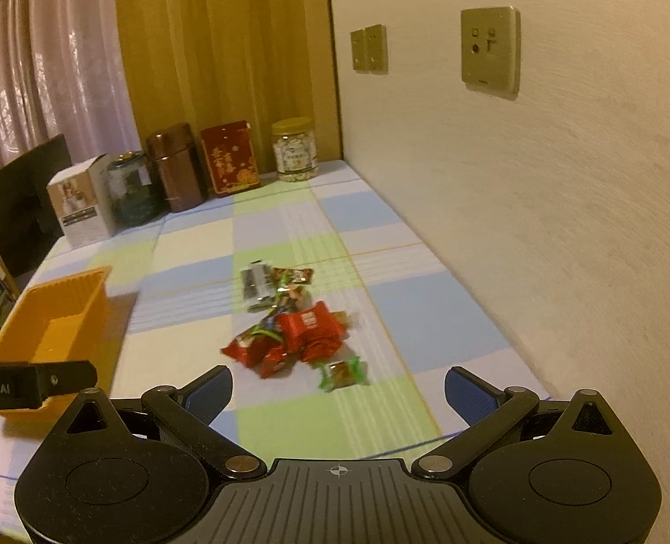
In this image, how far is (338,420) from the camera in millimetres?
279

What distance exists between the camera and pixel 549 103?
20.0 cm

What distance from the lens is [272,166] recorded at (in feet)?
2.655

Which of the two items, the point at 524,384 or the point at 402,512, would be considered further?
the point at 524,384

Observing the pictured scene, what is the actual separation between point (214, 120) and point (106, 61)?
3.654ft

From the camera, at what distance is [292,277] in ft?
1.452

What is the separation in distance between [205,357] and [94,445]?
0.326 meters

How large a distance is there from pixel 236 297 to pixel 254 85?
54.4 cm

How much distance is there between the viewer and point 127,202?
64.5cm

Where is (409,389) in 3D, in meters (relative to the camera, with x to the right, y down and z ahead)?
(0.071, 0.113, 0.299)

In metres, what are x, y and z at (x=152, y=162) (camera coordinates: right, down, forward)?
(-0.420, -0.258, 0.649)

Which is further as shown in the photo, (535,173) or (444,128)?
(444,128)

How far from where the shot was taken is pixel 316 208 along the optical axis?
2.052 feet

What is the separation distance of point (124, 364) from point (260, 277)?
219mm

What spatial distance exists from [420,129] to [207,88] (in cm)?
53.2

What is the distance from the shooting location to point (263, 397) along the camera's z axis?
1.007ft

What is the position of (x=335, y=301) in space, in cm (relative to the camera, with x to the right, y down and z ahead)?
(0.0, 3.7, 41.2)

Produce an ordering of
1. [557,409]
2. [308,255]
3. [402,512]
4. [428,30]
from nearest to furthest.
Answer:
[402,512], [557,409], [428,30], [308,255]

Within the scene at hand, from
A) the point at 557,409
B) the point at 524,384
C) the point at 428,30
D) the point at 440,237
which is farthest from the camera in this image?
the point at 440,237

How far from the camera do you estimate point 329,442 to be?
26.2 centimetres

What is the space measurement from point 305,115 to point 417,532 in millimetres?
847

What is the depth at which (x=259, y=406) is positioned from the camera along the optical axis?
29.8cm

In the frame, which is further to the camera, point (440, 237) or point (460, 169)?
point (440, 237)
